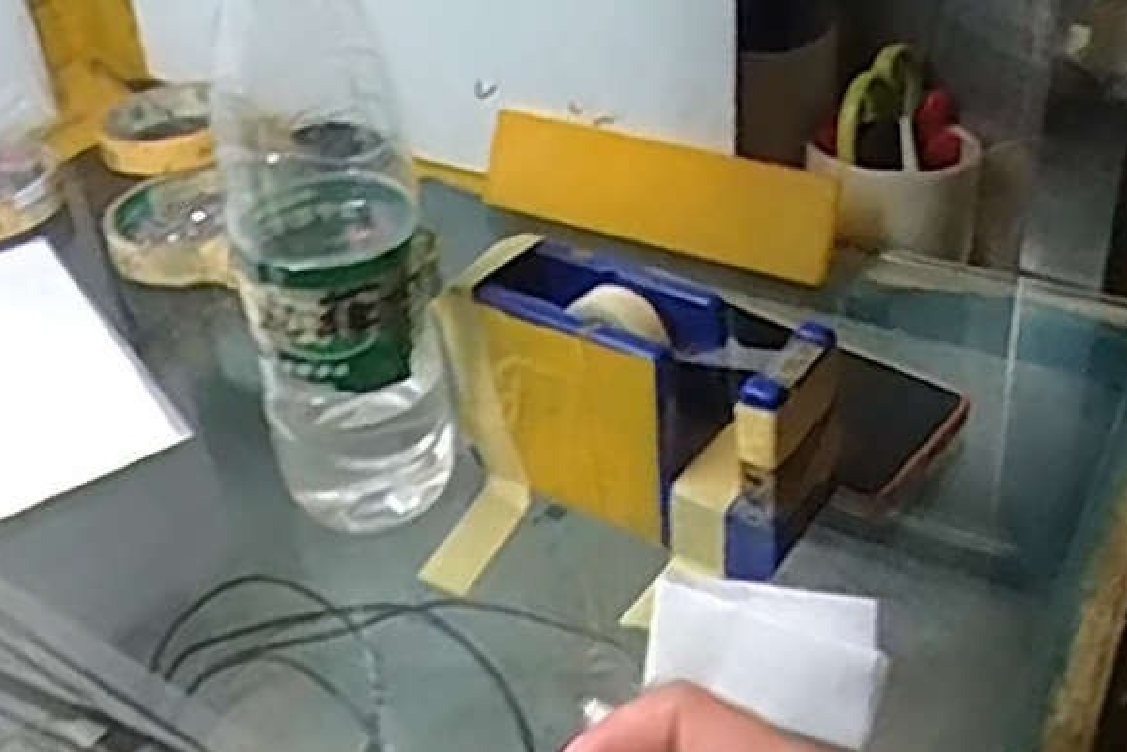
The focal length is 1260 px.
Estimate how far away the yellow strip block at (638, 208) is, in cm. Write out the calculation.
Edges: (489, 155), (835, 235)
Actual size ≈ 17.5 cm
Apparent size = sqrt((835 - 489)^2 + (235 - 155)^2) = 355 px
Depth = focal length * actual size / apparent size = 1260 * 17.5 / 355 = 62.1 cm
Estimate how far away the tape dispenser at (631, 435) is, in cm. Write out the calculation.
Edges: (458, 412), (837, 412)
Actual size ≈ 13.0 cm
Apparent size = 837 - 458 = 379 px
Depth = focal length * actual size / apparent size = 1260 * 13.0 / 379 = 43.2 cm
